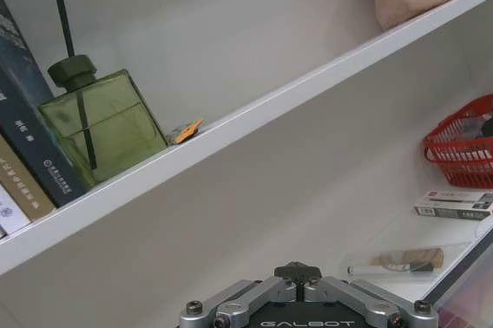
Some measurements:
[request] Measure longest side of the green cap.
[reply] about 0.040 m
